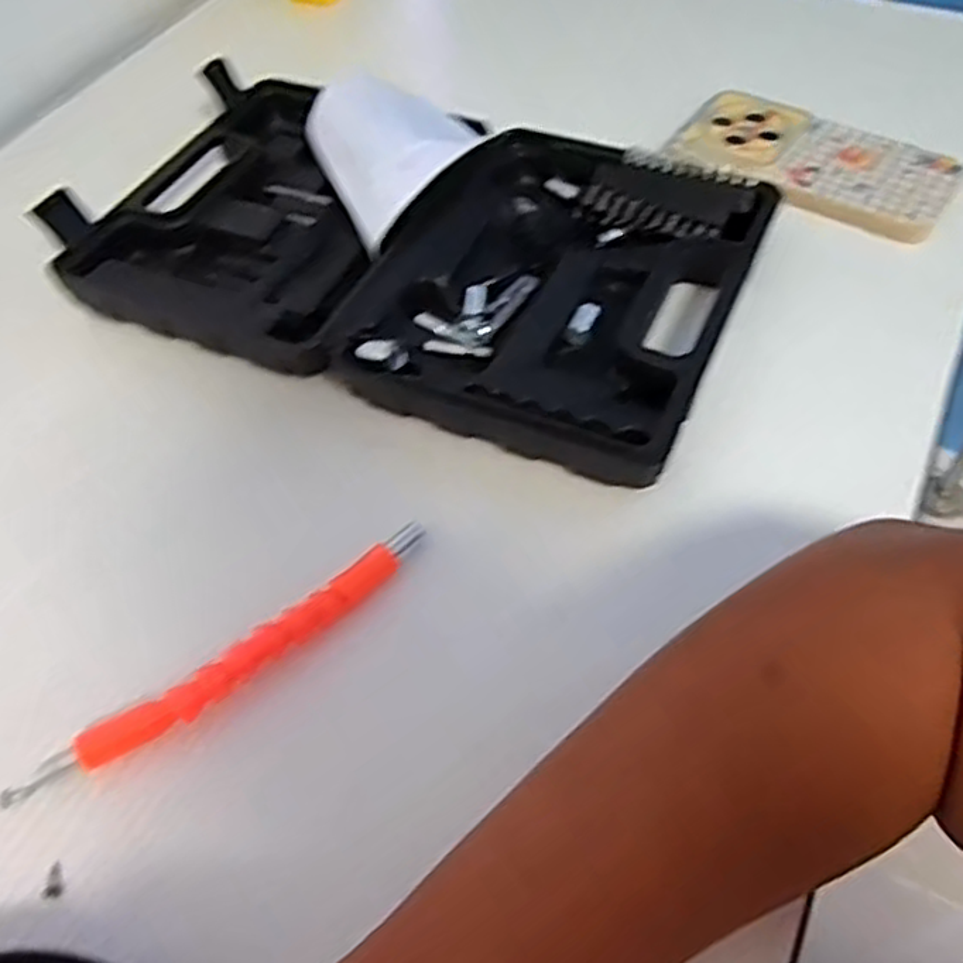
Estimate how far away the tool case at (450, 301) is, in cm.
47.8
